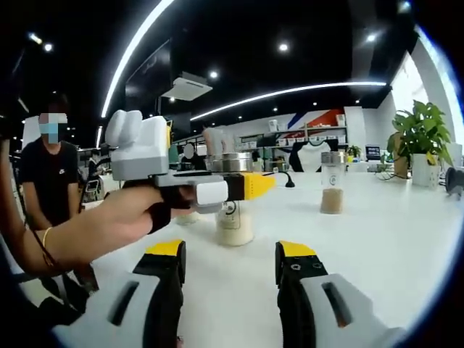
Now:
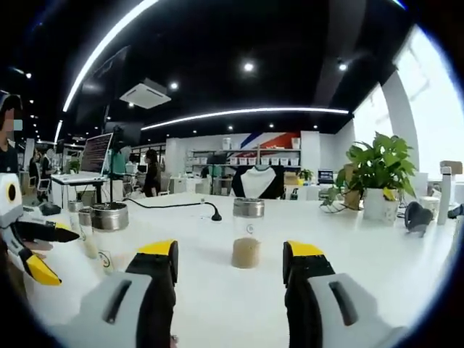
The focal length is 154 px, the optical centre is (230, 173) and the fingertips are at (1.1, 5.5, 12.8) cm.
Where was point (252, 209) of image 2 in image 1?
[336, 157]
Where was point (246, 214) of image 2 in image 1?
[331, 162]
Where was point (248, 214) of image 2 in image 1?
[332, 162]
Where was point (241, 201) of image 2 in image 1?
[323, 153]
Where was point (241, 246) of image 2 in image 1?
[328, 195]
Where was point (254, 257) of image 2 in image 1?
[340, 204]
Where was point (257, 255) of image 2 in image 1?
[341, 202]
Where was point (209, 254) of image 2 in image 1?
[298, 208]
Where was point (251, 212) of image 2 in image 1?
[335, 159]
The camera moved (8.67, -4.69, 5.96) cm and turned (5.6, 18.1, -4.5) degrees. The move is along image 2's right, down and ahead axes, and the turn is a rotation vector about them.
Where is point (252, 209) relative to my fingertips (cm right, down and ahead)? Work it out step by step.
Match in image 1: (336, 157)
Lens distortion: too large to triangulate
Depth by eye ≈ 23.9 cm
Right of the camera = (x - centre x) * depth / focal length = (252 - 230) * 23.9 / 154 = 3.4 cm
Down from the camera = (y - centre y) * depth / focal length = (209 - 173) * 23.9 / 154 = 5.6 cm
From the fingertips = (right, down, depth) - fingertips = (3.4, 5.6, 23.9) - (1.1, 5.5, 12.8) = (2.3, 0.1, 11.1) cm
If I closed now, would that point be between the fingertips? no
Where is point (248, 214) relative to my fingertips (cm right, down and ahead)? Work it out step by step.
Match in image 1: (332, 162)
Lens distortion: too large to triangulate
Depth by eye ≈ 23.8 cm
Right of the camera ≈ 2.8 cm
Down from the camera ≈ 6.6 cm
From the fingertips = (right, down, depth) - fingertips = (2.8, 6.6, 23.8) - (1.1, 5.5, 12.8) = (1.7, 1.1, 11.0) cm
If I closed now, would that point be between the fingertips? no
